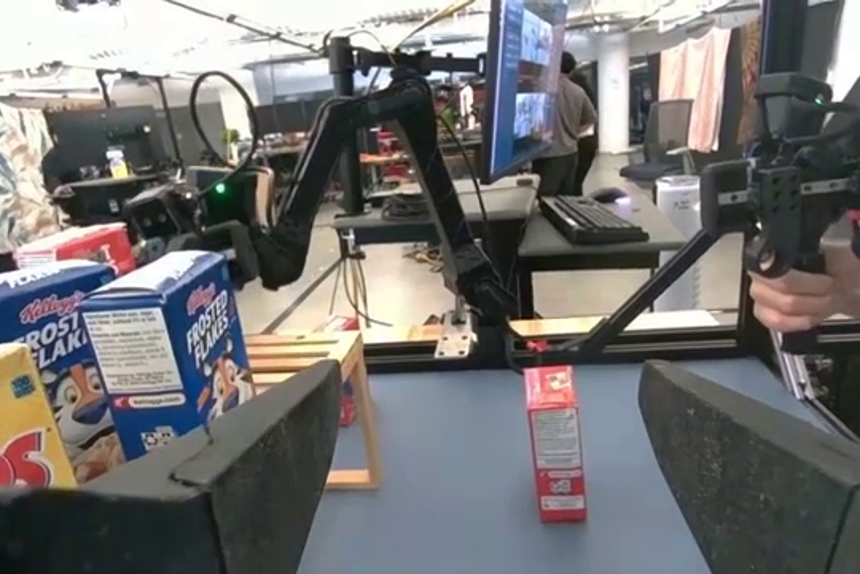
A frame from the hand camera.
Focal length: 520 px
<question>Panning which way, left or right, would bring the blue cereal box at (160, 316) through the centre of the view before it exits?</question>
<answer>left</answer>
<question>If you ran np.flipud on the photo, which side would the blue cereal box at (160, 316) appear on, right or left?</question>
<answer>left</answer>
